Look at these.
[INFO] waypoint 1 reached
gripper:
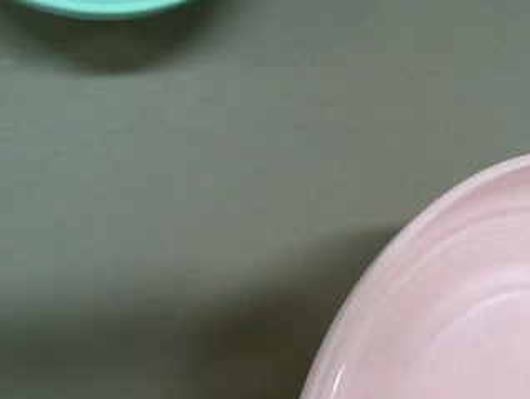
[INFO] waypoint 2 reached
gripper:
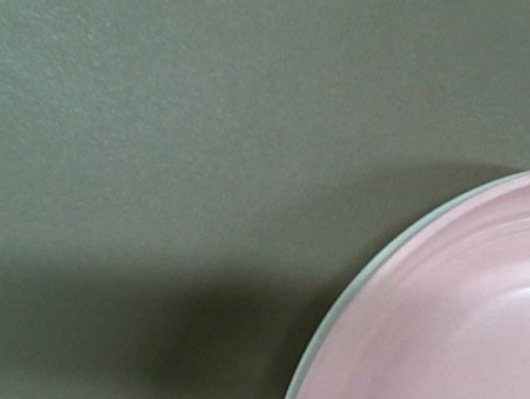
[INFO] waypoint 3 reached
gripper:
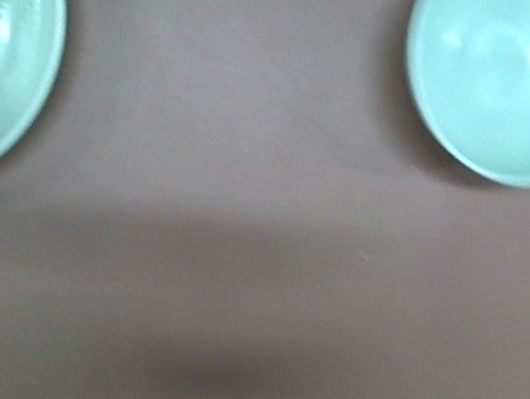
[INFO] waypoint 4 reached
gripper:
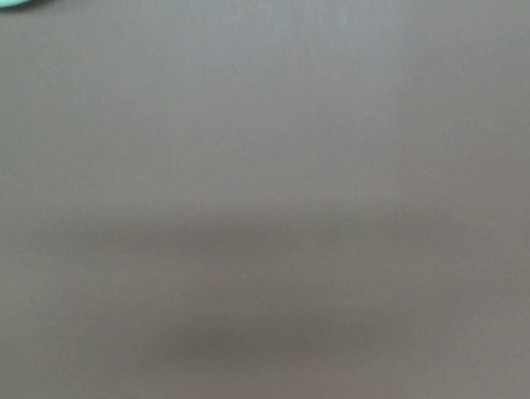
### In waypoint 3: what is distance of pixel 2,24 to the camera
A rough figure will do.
36cm

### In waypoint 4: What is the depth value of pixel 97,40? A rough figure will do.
55cm

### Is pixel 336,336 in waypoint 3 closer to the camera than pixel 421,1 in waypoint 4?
yes

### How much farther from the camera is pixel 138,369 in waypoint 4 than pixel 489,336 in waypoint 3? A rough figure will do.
20cm

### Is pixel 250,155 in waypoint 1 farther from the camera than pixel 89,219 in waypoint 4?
no

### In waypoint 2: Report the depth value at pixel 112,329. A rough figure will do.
19cm

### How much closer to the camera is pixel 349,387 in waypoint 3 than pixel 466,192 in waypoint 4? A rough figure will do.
17cm

